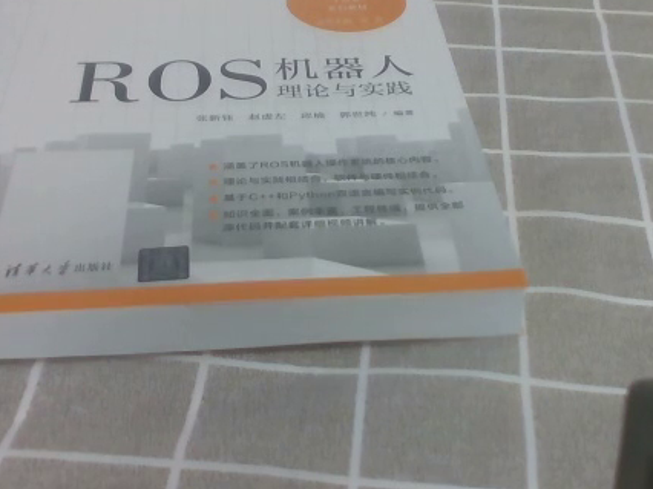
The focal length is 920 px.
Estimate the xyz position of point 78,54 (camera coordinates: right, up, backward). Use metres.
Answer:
(-0.096, 0.074, -0.366)

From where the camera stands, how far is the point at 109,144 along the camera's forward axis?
0.32 metres

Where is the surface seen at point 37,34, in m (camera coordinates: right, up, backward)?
(-0.115, 0.084, -0.378)

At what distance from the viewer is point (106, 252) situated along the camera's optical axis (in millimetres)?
281

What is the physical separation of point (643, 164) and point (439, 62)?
87 mm

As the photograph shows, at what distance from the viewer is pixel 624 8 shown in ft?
1.45

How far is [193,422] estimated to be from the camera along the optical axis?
26.1 cm

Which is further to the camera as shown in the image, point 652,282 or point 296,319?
point 652,282

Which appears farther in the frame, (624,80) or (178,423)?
(624,80)

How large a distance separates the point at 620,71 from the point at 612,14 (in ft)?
0.16

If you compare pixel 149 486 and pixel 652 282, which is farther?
pixel 652 282

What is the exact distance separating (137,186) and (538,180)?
0.15 m

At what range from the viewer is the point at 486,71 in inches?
15.78

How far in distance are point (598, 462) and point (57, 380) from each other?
0.16 meters

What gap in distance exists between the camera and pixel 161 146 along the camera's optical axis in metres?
0.32

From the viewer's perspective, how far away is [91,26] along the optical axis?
0.38 meters

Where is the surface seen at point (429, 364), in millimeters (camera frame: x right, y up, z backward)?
(31, -36, -277)

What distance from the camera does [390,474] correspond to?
24.8 cm

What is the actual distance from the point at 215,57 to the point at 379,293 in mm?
142

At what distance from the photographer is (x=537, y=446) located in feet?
0.84

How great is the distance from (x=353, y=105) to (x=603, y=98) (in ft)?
0.37

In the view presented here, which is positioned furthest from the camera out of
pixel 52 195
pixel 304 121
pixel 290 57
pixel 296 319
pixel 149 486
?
pixel 290 57

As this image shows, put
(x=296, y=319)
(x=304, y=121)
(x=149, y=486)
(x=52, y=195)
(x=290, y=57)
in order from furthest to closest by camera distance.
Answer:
(x=290, y=57), (x=304, y=121), (x=52, y=195), (x=296, y=319), (x=149, y=486)
